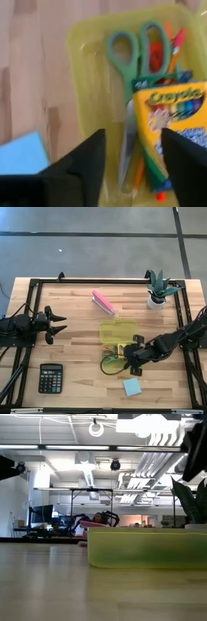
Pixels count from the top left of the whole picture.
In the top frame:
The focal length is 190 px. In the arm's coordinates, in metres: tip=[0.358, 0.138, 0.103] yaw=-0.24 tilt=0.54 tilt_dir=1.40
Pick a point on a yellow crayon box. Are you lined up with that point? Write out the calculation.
Yellow crayon box: pixel (178, 121)
Spot straight below the gripper: (132, 137)
Offset right in the image ≈ 0.046 m
Offset up in the image ≈ 0.015 m
Image right, in the arm's axes = (cos(yaw), sin(yaw)) = (cos(-0.24), sin(-0.24)) = (0.971, -0.238)
Image up, in the arm's axes = (-sin(yaw), cos(yaw)) = (0.238, 0.971)
Move = offset right × image right + offset up × image up = 0.046 × (0.971, -0.238) + 0.015 × (0.238, 0.971) = (0.048, 0.004) m
Goal = tip + move = (0.358, 0.138) + (0.048, 0.004) = (0.406, 0.142) m
Length of the move = √(0.048² + 0.004²) = 0.048 m
Lined up (within 0.02 m)? 0.048 ≥ 0.02, so no
